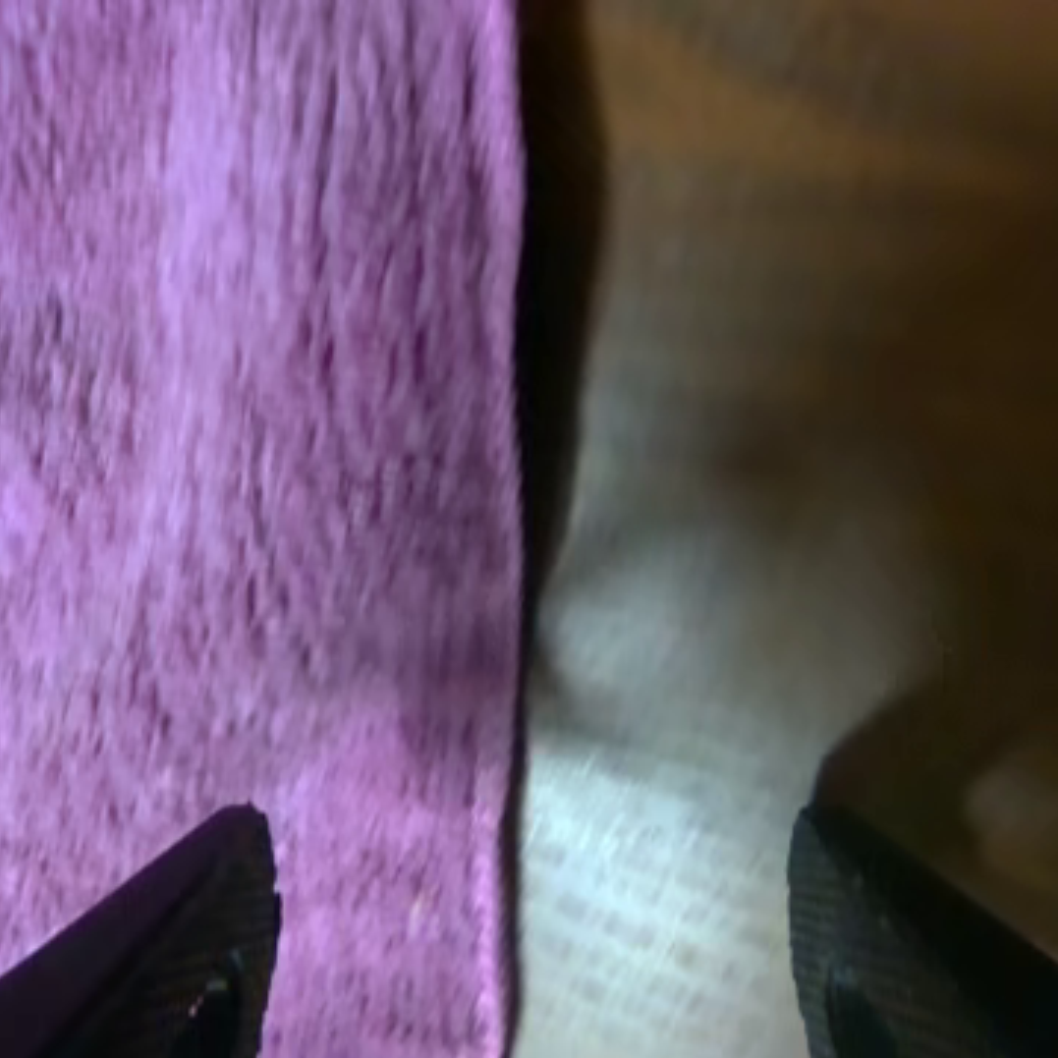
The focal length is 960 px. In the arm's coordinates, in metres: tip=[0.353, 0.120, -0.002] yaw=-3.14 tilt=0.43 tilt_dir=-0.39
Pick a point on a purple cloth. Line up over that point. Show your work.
Purple cloth: pixel (57, 534)
Where the gripper would land: (569, 811)
Error right in the image ≈ -0.071 m
Error up in the image ≈ 0.024 m
Image right, in the arm's axes = (cos(yaw), sin(yaw)) = (cos(-3.14), sin(-3.14)) = (-1.000, -0.002)
Image up, in the arm's axes = (-sin(yaw), cos(yaw)) = (0.002, -1.000)
Move = error right × image right + error up × image up = -0.071 × (-1.000, -0.002) + 0.024 × (0.002, -1.000) = (0.071, -0.024) m
New position = tip + move = (0.353, 0.120) + (0.071, -0.024) = (0.424, 0.096) m
Distance to move = √(0.071² + (-0.024)²) = 0.075 m
Lined up before the move (within 0.02 m)? 0.075 ≥ 0.02, so no
